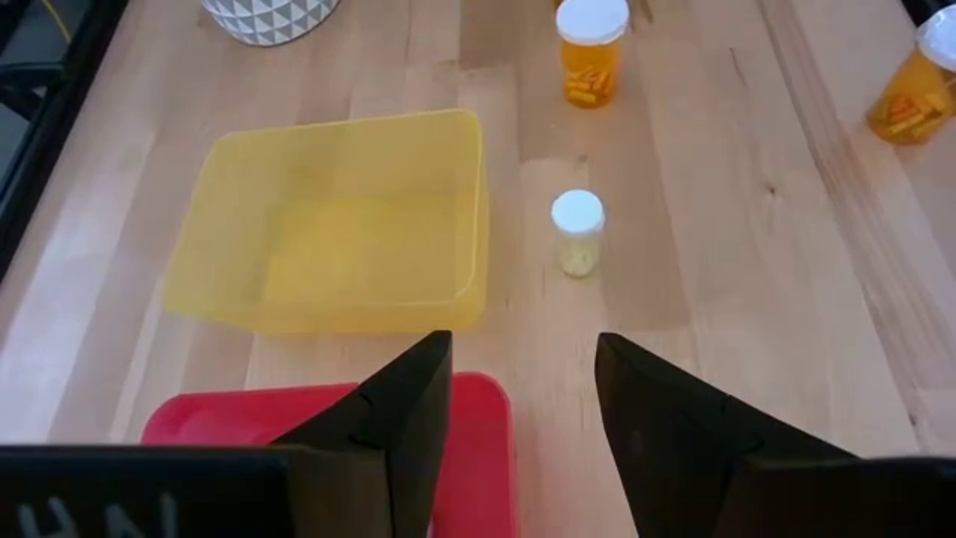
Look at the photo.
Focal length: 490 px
**Question:** How far would the fingers have to move in a straight line to touch the small bottle at x=577, y=232? Report lengths in centimeters. A rough figure will do. Leave out the unit.
**Answer:** 15

